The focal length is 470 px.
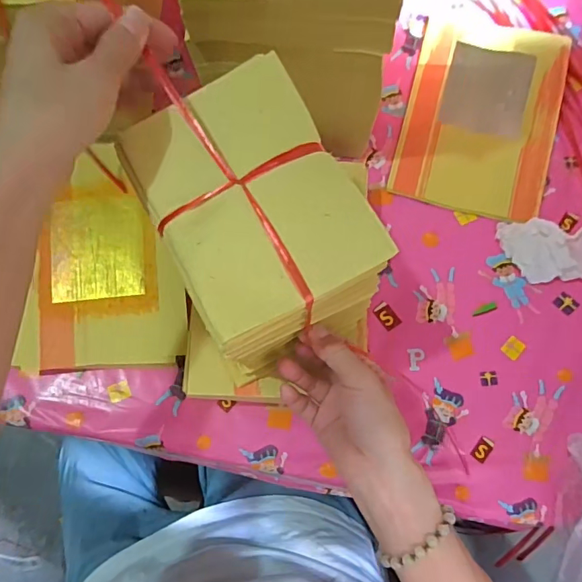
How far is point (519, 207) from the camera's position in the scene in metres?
0.52

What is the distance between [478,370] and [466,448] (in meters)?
0.08

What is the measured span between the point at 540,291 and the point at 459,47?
0.971 ft

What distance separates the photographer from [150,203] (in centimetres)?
30.6

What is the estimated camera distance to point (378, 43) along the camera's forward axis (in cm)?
38.1

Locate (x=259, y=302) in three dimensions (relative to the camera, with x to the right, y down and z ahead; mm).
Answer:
(-20, 8, 279)

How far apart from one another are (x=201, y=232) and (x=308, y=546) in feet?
1.32

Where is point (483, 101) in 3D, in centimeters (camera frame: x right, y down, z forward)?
(21.3, -20.7, 56.0)

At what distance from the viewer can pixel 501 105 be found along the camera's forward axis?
55.9 cm

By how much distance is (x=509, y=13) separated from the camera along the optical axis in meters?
0.59

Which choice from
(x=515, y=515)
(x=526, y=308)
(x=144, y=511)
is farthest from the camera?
(x=144, y=511)

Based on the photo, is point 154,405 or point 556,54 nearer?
point 154,405

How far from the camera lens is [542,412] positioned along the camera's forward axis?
17.78 inches

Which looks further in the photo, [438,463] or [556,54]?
[556,54]

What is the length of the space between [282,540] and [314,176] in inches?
16.52

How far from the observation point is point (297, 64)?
1.305 ft

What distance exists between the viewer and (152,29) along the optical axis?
0.993ft

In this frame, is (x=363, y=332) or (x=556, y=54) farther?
(x=556, y=54)

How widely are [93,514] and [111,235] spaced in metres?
0.39

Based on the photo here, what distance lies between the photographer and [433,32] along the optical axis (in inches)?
23.01

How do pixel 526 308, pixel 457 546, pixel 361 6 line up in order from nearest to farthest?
pixel 457 546 < pixel 361 6 < pixel 526 308

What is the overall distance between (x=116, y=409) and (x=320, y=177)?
0.979ft

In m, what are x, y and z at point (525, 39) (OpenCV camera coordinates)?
(0.262, -0.277, 0.574)
